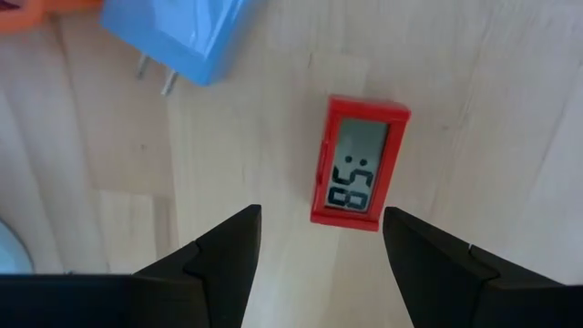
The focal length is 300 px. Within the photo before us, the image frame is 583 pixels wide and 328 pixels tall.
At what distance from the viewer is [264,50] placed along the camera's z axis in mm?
134

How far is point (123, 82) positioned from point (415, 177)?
0.504 ft

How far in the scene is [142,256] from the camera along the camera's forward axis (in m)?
0.18

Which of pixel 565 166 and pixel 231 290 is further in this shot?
pixel 565 166

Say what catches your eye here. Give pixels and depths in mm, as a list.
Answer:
- worktop [493,137]: 143 mm
- red clock [358,163]: 138 mm
- blue plug [178,36]: 108 mm

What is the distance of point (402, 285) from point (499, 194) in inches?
3.94

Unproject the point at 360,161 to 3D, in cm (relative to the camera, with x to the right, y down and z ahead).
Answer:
(3.1, -0.2, 13.7)

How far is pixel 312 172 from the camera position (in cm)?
15.5

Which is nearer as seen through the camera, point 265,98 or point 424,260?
point 424,260

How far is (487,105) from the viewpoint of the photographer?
137mm

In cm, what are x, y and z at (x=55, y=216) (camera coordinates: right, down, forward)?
(-14.2, 2.9, 17.4)

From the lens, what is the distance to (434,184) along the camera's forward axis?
0.15m

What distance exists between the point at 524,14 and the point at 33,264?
0.991 feet

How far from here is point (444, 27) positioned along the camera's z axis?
127mm

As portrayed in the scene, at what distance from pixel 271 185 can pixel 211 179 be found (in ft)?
0.11

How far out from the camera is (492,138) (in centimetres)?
14.3

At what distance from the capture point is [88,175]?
162 millimetres

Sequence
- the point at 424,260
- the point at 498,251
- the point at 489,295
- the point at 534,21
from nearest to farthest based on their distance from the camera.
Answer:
the point at 489,295, the point at 424,260, the point at 534,21, the point at 498,251
